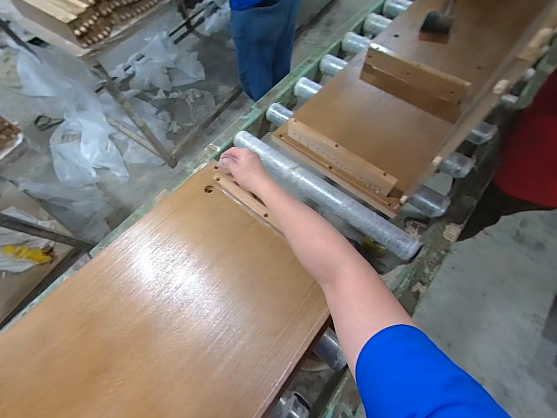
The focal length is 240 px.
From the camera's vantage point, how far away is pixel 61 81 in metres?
1.541

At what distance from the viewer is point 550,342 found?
3.551 feet

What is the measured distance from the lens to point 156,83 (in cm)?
193.0

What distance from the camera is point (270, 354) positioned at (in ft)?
1.266

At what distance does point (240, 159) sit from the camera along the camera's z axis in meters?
0.457

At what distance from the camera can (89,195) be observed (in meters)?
1.546

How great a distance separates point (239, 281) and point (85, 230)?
4.656 feet

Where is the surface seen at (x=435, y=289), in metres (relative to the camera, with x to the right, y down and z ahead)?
(0.777, 0.397, 1.202)

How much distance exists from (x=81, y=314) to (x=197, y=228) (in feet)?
0.762

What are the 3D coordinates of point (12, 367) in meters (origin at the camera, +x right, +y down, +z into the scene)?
(-0.411, 0.244, 0.374)

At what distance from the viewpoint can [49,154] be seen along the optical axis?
66.45 inches

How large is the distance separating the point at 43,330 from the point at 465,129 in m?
0.726

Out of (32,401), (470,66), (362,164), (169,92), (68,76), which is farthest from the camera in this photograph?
(169,92)

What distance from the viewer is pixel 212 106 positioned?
178.1 centimetres

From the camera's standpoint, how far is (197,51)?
202.8cm

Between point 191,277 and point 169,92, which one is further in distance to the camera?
point 169,92

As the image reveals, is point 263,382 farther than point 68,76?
No

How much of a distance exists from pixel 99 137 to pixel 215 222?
5.443 feet

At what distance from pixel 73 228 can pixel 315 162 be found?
1505 mm

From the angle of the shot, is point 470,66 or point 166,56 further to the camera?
point 166,56

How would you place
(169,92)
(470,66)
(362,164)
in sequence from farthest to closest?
1. (169,92)
2. (470,66)
3. (362,164)

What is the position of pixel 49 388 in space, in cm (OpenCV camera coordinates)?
(-34.3, 26.9, 36.4)

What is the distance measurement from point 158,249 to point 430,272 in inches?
23.22
